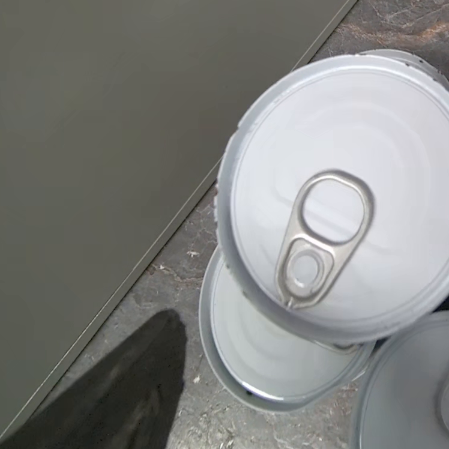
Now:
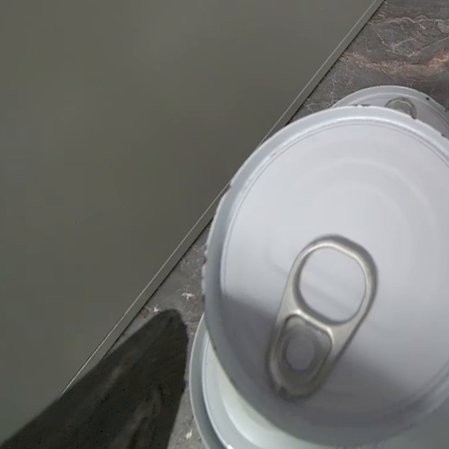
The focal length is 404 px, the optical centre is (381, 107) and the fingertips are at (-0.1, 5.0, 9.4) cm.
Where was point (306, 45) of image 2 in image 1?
[303, 15]
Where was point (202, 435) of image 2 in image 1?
[213, 369]
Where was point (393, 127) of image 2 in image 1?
[389, 75]
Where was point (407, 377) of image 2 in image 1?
[401, 287]
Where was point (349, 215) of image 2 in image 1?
[349, 152]
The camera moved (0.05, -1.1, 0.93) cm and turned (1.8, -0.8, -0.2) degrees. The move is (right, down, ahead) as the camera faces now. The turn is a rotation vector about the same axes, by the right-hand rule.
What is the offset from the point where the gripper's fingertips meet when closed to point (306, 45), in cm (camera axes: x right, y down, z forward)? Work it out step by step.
Same point in image 1: (303, 15)
Lens distortion: small, but non-square pixels can throw off triangulation
Depth ≈ 24.1 cm
Right of the camera ≈ -4.4 cm
Down from the camera ≈ -3.5 cm
Offset = (right, down, depth) - fingertips = (-4.4, -3.5, 24.1) - (-0.1, 5.0, 9.4) = (-4.3, -8.5, 14.7) cm
Between the fingers? no
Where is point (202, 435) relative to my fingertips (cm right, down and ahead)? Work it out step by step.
Same point in image 1: (213, 369)
Lens distortion: small
With the camera's turn undone = (213, 369) rotated by (-1.8, 0.8, 0.2) degrees = (215, 385)
Parallax in y = 385 - 435 = -50 px
Pixels from centre = 385 - 107 = 278 px
Depth = (focal length * move down - pixels from centre * move ahead) / parallax = (404 * (-1.1) - 278 * 0.93) / (-50) = (-444.4 - 258.54) / (-50) = -702.94 / (-50) = 14.1 cm
Right of the camera ≈ -6.2 cm
Down from the camera ≈ 10.7 cm
Offset = (right, down, depth) - fingertips = (-6.2, 10.7, 14.1) - (-0.1, 5.0, 9.4) = (-6.1, 5.7, 4.7) cm
Between the fingers? no
